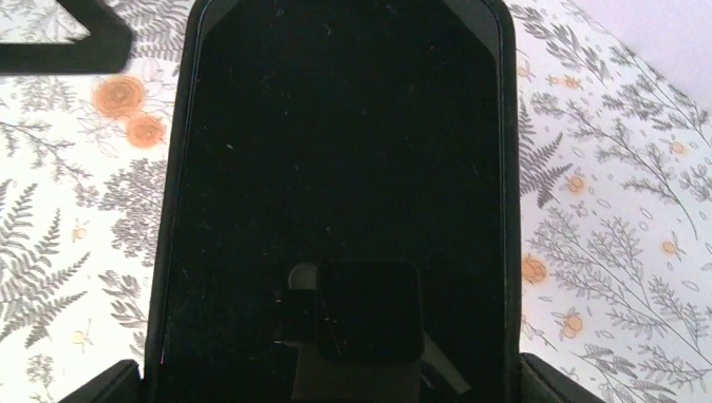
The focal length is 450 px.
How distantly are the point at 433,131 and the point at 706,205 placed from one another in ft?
1.20

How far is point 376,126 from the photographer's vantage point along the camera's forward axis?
0.310 ft

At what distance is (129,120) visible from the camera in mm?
346

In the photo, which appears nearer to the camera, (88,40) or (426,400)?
(426,400)

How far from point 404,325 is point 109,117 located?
1.115 ft

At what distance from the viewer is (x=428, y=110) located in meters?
0.10

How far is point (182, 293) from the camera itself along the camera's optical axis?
0.09 meters

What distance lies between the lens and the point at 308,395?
0.280 ft

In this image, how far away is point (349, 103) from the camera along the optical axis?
0.314ft

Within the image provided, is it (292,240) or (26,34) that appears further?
(26,34)

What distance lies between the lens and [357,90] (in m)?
0.10

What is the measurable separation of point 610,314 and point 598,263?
37 millimetres

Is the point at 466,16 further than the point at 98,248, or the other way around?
the point at 98,248

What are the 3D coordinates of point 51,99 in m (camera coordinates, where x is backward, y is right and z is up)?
(-0.347, -0.243, 0.082)

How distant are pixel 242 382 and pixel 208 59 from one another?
0.222 ft

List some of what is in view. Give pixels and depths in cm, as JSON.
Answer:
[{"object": "phone case", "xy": [335, 158], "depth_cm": 9.3}]

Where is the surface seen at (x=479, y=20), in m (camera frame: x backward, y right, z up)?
(-0.101, 0.026, 0.039)

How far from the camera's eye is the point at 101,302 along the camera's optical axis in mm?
289
